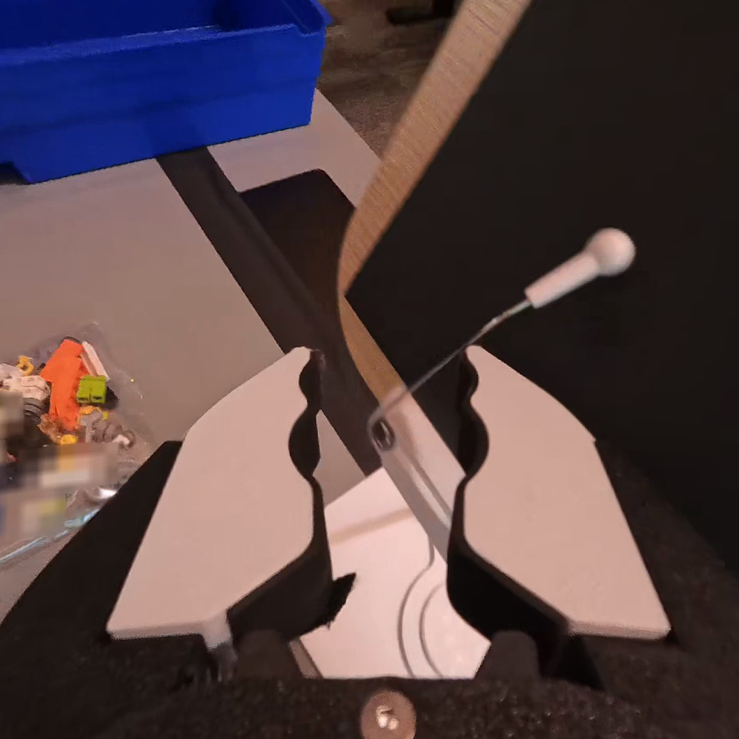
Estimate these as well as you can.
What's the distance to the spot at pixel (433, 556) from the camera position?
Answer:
About 0.306 m.
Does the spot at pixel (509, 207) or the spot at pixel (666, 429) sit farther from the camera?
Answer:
The spot at pixel (509, 207).
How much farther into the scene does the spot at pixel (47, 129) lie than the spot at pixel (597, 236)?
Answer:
About 0.271 m.
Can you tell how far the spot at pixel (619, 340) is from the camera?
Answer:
About 0.120 m.
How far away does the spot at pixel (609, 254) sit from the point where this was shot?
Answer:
About 0.114 m.
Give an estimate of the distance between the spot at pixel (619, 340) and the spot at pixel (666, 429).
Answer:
About 0.025 m.
